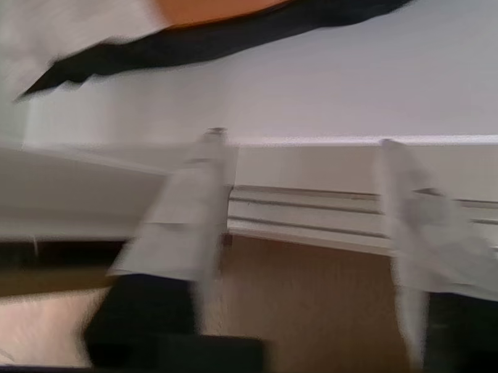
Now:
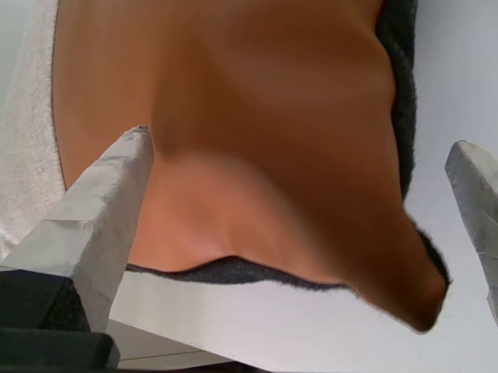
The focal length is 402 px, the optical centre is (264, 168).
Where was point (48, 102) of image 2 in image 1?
out of view
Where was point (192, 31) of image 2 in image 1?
out of view
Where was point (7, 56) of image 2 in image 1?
out of view
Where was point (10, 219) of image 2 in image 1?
[56, 5]
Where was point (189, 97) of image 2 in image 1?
out of view
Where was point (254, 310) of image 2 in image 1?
[284, 107]
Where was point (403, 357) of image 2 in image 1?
[424, 109]
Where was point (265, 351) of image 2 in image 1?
[294, 136]
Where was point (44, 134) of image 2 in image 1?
out of view
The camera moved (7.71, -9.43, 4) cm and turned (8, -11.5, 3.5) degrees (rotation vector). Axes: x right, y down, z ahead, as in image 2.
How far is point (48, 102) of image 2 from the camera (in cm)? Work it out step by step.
Match in image 1: out of view, so can't triangulate
Estimated depth: about 22.6 cm
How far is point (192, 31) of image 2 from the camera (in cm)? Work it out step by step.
Match in image 1: out of view, so can't triangulate
Estimated depth: about 13.8 cm
